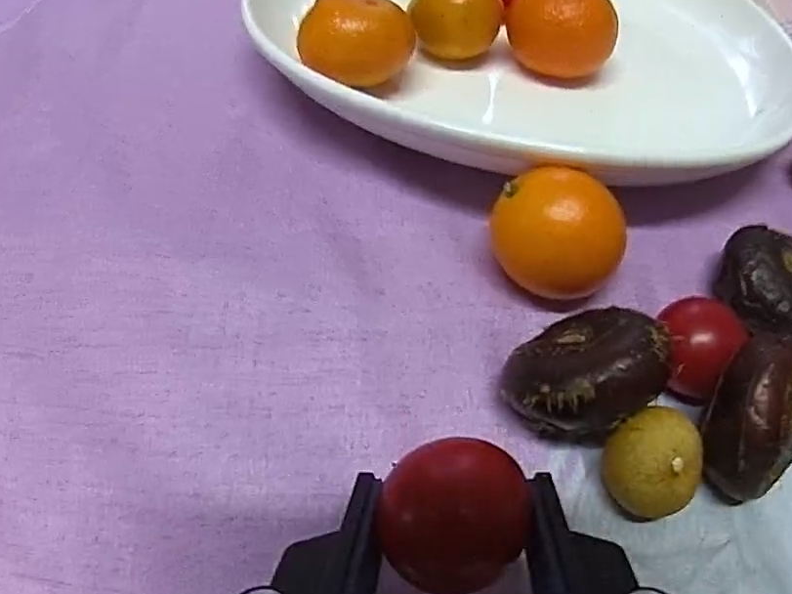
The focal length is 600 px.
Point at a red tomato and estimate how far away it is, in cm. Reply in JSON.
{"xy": [451, 520], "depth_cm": 10.1}
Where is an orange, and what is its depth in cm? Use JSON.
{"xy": [560, 233], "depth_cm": 15.4}
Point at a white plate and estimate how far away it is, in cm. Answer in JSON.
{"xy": [706, 87], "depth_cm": 24.3}
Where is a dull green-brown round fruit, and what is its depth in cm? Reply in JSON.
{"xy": [652, 462], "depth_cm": 13.0}
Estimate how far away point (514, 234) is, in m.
0.158
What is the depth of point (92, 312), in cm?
15.8
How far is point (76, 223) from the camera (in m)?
0.174
